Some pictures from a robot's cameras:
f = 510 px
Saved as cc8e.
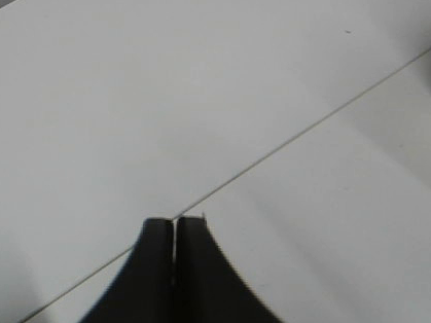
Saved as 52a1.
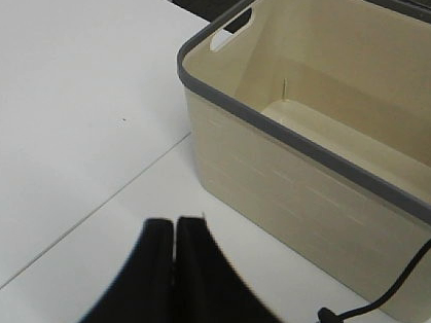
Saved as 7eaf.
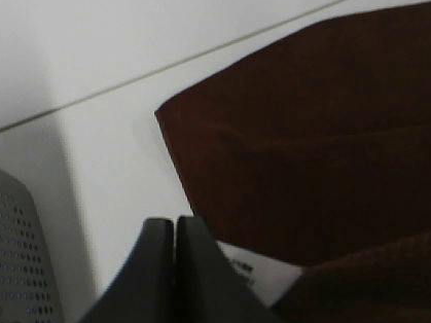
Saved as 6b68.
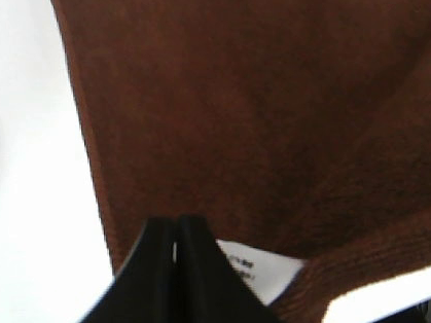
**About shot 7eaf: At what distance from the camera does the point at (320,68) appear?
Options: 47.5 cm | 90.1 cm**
47.5 cm

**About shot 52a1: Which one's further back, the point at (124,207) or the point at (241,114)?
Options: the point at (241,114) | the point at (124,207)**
the point at (124,207)

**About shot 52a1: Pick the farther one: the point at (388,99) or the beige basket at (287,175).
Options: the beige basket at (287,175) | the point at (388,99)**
the point at (388,99)

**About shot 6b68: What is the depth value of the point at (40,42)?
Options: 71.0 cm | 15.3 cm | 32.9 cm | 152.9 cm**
32.9 cm

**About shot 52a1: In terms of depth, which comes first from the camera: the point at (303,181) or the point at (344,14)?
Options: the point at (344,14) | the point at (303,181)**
the point at (303,181)

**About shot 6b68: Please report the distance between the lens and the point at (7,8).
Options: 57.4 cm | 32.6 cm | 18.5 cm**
32.6 cm

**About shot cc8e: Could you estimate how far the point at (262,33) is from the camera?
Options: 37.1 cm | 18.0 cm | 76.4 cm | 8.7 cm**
76.4 cm

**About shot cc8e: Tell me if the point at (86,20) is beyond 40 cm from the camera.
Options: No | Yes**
Yes

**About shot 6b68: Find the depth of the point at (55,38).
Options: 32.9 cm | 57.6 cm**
32.9 cm

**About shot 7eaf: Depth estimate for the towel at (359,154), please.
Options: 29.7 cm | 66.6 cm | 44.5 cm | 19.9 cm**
44.5 cm

